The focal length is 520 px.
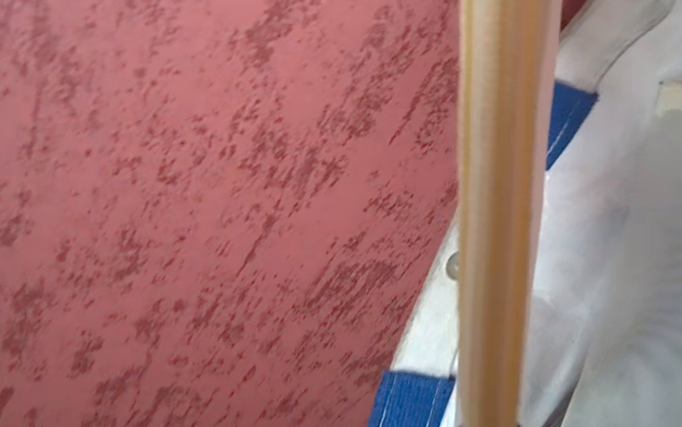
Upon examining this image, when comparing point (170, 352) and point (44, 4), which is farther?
point (170, 352)

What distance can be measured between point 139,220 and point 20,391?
0.207 meters

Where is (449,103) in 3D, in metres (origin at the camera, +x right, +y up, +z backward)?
(0.062, 0.058, -0.286)

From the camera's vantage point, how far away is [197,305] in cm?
40.5

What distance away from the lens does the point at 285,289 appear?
0.403 meters

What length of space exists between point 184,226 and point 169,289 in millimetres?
62

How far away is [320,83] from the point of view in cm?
26.8

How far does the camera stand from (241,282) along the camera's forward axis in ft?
1.277

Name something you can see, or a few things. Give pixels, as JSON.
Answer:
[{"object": "pencil pouch", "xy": [510, 110]}]

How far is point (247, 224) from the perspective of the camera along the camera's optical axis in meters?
0.345

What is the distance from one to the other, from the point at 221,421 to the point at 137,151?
342 millimetres

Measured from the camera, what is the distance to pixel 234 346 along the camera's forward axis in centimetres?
45.4

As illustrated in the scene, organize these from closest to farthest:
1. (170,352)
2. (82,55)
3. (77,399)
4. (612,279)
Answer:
(612,279) → (82,55) → (170,352) → (77,399)

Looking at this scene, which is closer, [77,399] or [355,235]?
[355,235]

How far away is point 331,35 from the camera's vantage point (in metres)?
0.248

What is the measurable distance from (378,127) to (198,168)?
9.7cm

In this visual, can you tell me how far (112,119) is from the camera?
27.8 centimetres

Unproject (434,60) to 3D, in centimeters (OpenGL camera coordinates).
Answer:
(4.9, 7.5, -26.3)
